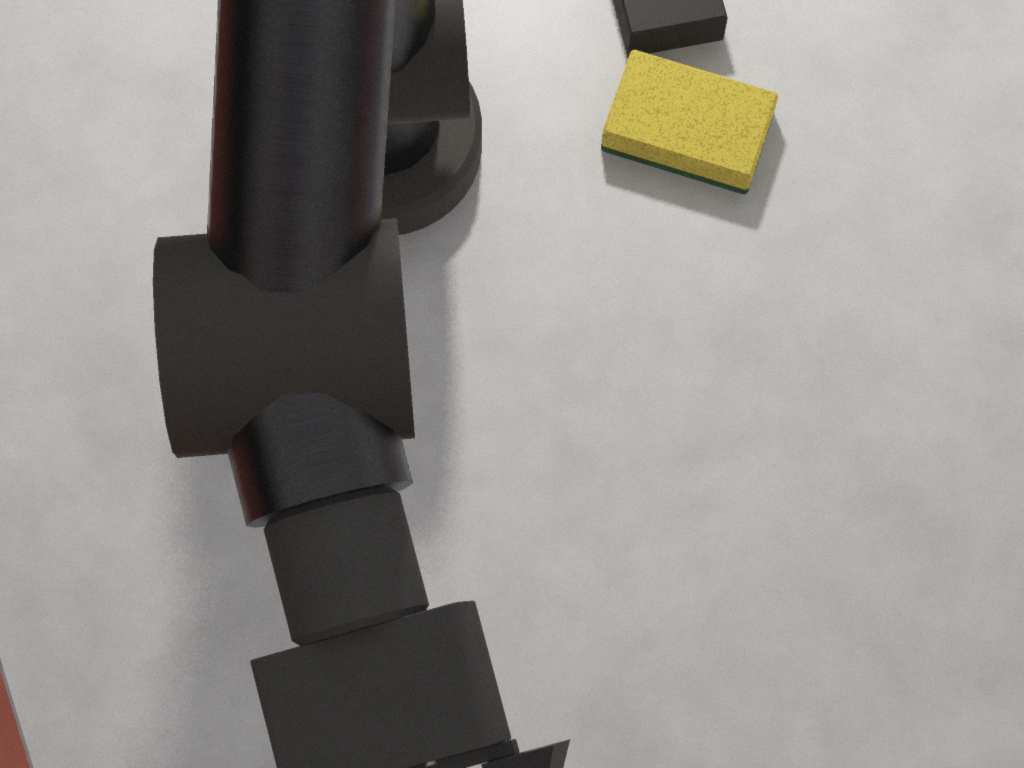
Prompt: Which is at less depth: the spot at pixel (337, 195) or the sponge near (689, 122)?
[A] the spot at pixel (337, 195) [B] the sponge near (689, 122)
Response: A

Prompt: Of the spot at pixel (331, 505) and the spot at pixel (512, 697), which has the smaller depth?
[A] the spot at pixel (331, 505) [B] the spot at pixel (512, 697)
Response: A

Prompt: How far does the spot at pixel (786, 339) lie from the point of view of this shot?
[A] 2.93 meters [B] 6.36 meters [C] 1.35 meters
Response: C

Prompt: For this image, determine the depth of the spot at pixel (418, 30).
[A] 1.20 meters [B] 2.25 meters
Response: A

